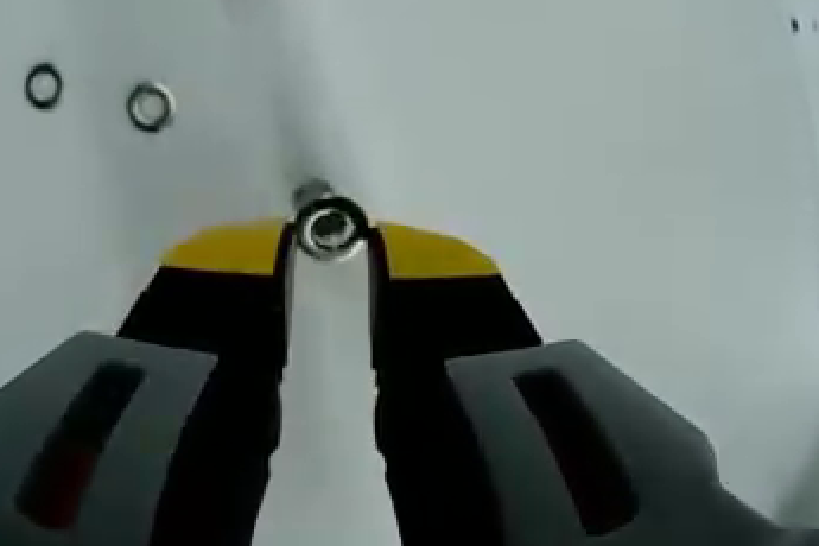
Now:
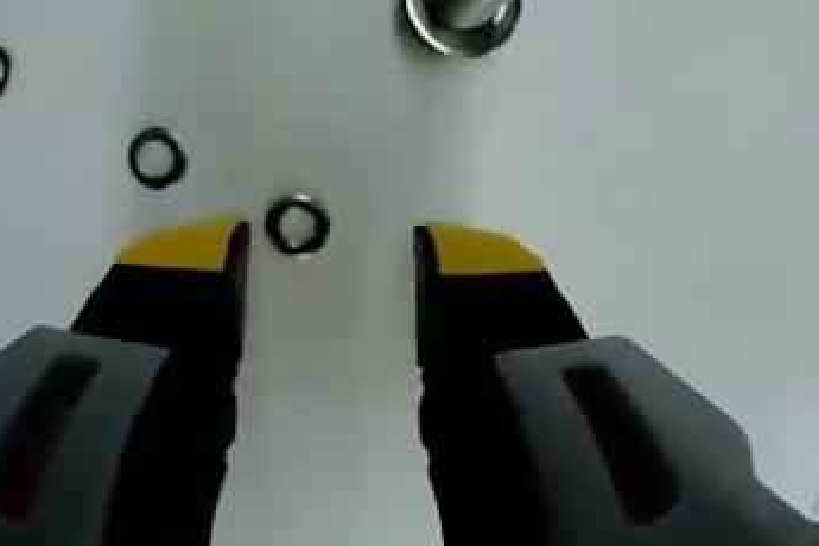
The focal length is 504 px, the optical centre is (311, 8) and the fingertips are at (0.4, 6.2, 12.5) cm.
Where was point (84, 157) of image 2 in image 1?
[0, 107]
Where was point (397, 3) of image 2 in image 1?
out of view
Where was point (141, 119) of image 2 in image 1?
[34, 60]
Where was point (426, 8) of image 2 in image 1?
out of view
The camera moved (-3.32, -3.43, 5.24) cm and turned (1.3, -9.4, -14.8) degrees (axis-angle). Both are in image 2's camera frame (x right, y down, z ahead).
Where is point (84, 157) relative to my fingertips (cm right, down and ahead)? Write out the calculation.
Match in image 1: (0, 107)
Lens distortion: too large to triangulate
Depth ~ 14.7 cm
Right of the camera ~ -7.4 cm
Down from the camera ~ 4.9 cm
Offset = (right, down, depth) - fingertips = (-7.4, 4.9, 14.7) - (0.4, 6.2, 12.5) = (-7.8, -1.3, 2.2) cm
Between the fingers? no
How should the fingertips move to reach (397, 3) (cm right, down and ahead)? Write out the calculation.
Match in image 1: out of view, so can't triangulate
Depth ~ 16.0 cm
Right of the camera = (x - centre x) * depth / focal length = (397 - 311) * 16.0 / 504 = 2.7 cm
Down from the camera = (y - centre y) * depth / focal length = (3 - 8) * 16.0 / 504 = -0.2 cm
Offset = (right, down, depth) - fingertips = (2.7, -0.2, 16.0) - (0.4, 6.2, 12.5) = (2.3, -6.4, 3.5) cm
Between the fingers? no
